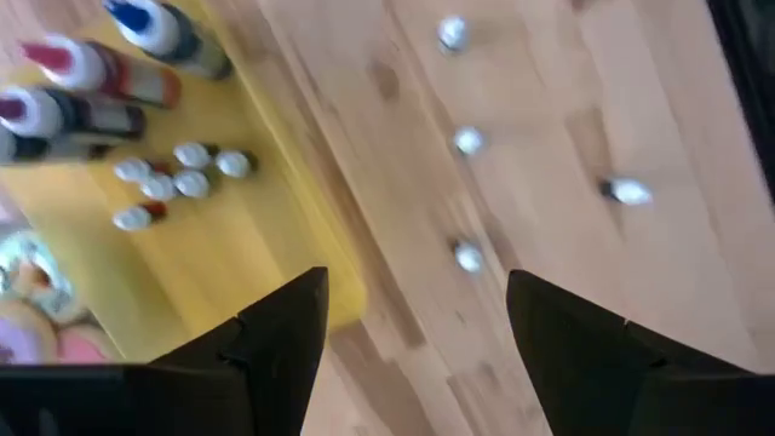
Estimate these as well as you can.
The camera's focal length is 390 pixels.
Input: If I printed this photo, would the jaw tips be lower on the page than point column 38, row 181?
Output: yes
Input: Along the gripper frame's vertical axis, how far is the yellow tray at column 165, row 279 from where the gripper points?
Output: 4.3 inches down
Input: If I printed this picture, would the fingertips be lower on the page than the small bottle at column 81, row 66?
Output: yes
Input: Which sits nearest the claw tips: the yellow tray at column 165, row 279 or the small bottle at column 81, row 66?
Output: the small bottle
